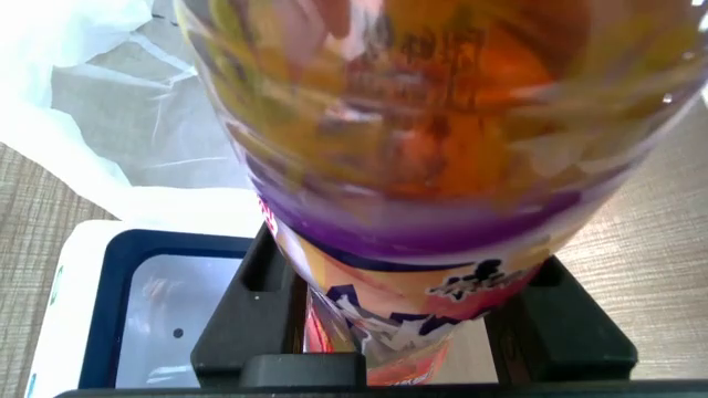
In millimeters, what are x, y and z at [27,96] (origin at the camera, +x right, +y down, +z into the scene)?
(-148, -47, 161)

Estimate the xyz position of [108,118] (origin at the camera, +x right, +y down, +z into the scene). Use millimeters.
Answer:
(-147, -49, 215)

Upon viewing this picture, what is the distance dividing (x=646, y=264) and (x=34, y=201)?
41.8cm

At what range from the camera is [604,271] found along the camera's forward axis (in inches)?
12.18

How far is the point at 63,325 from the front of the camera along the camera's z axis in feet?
0.47

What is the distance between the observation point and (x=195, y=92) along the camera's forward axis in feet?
0.86

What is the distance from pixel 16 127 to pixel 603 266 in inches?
15.87

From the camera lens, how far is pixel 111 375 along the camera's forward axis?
14.0 centimetres

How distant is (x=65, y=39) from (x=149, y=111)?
0.182ft

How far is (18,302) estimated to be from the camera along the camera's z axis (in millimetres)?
173

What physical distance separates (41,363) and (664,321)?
0.39m

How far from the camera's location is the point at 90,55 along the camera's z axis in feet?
0.72

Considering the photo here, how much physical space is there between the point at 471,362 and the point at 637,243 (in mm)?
178

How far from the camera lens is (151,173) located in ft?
0.73

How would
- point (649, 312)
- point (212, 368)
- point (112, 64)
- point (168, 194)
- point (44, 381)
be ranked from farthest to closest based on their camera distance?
point (649, 312) > point (112, 64) > point (168, 194) > point (44, 381) > point (212, 368)

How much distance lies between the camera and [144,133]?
0.23 meters

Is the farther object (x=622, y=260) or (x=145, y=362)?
(x=622, y=260)

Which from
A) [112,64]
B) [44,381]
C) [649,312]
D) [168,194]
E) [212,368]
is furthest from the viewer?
[649,312]

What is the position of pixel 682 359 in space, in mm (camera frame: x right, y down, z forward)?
(248, 121, 272)

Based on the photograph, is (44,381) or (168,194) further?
(168,194)

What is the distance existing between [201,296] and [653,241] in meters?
0.33

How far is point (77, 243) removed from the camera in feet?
0.51
